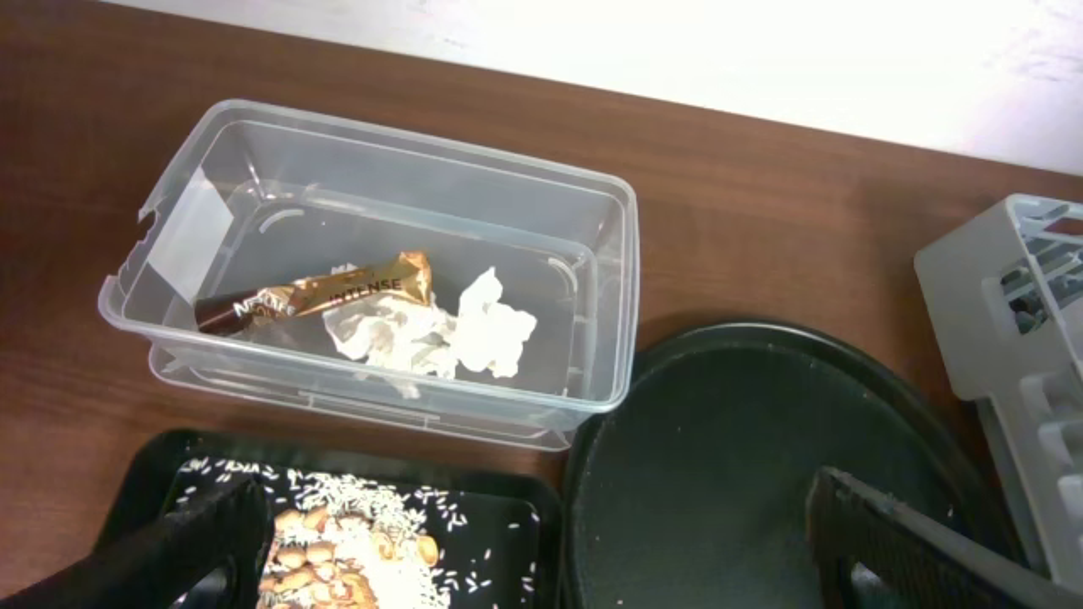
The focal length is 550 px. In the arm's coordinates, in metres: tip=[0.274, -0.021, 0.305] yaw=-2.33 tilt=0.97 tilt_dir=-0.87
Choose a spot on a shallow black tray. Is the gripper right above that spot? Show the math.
Shallow black tray: pixel (501, 499)
Where the gripper would land: (462, 580)
Gap right in the image: about 0.023 m
Gap up in the image: about 0.052 m
Image right, in the arm's axes = (cos(yaw), sin(yaw)) = (cos(-2.33), sin(-2.33)) = (-0.688, -0.725)
Image up, in the arm's axes = (-sin(yaw), cos(yaw)) = (0.725, -0.688)
Move = gap right * image right + gap up * image up = 0.023 * (-0.688, -0.725) + 0.052 * (0.725, -0.688) = (0.022, -0.052) m
Target = tip + move = (0.274, -0.021) + (0.022, -0.052) = (0.296, -0.073) m
Length of the move = sqrt(0.022^2 + (-0.052)^2) = 0.056 m
Lined up (within 0.02 m)? 0.056 >= 0.02, so no
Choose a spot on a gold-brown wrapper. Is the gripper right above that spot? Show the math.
Gold-brown wrapper: pixel (400, 278)
Where the gripper would land: (462, 580)
Gap right in the image: about -0.064 m
Gap up in the image: about 0.197 m
Image right, in the arm's axes = (cos(yaw), sin(yaw)) = (cos(-2.33), sin(-2.33)) = (-0.688, -0.725)
Image up, in the arm's axes = (-sin(yaw), cos(yaw)) = (0.725, -0.688)
Move = gap right * image right + gap up * image up = -0.064 * (-0.688, -0.725) + 0.197 * (0.725, -0.688) = (0.187, -0.089) m
Target = tip + move = (0.274, -0.021) + (0.187, -0.089) = (0.461, -0.110) m
Length of the move = sqrt(0.187^2 + (-0.089)^2) = 0.207 m
Lined up (within 0.02 m)? 0.207 >= 0.02, so no
